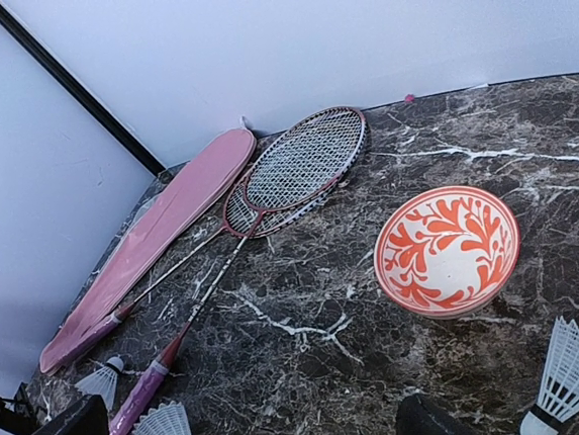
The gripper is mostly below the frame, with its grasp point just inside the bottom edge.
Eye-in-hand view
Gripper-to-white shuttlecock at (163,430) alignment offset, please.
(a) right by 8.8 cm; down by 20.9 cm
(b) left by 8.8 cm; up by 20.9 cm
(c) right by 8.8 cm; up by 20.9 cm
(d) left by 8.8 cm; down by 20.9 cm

d

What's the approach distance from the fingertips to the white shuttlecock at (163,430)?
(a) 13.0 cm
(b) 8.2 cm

a

